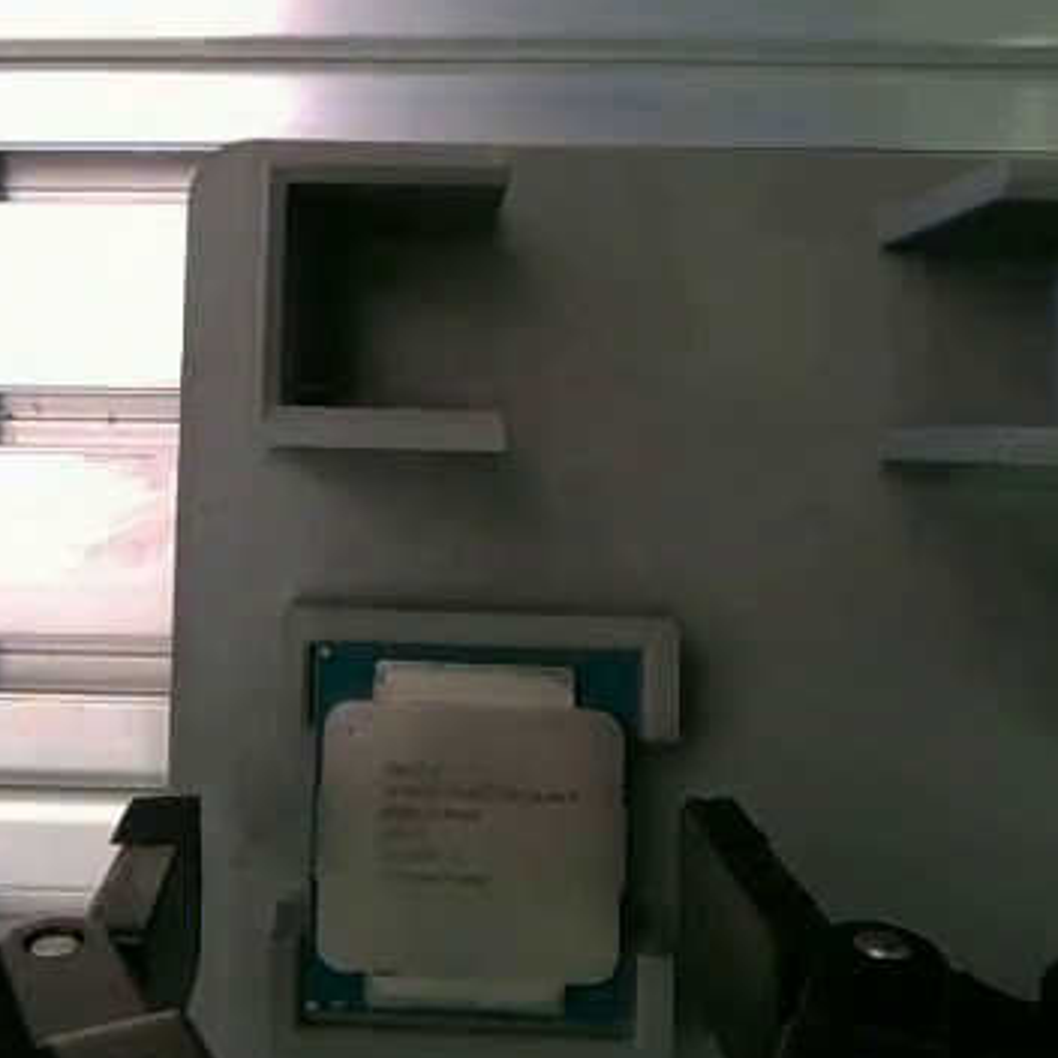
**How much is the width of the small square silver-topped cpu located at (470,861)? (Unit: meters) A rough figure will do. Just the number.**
0.04

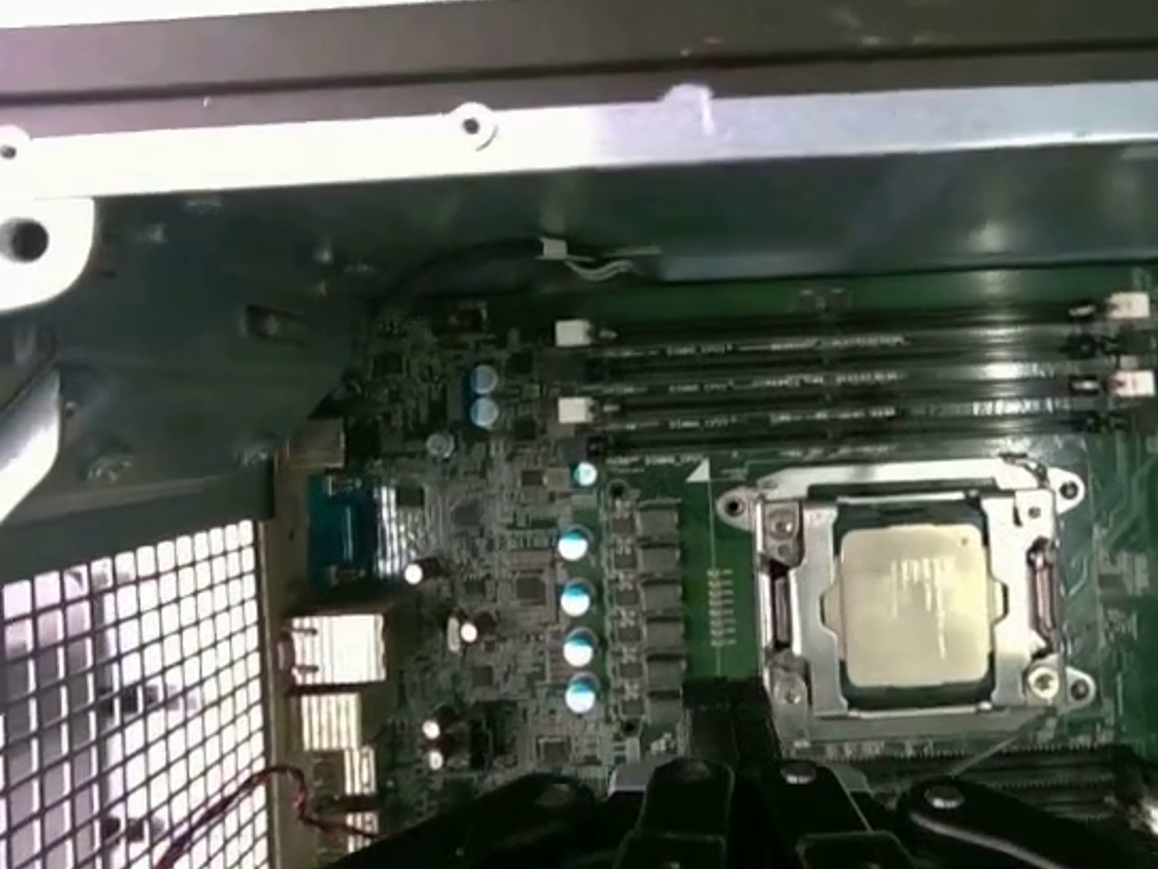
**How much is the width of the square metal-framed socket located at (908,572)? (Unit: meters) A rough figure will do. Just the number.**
0.08

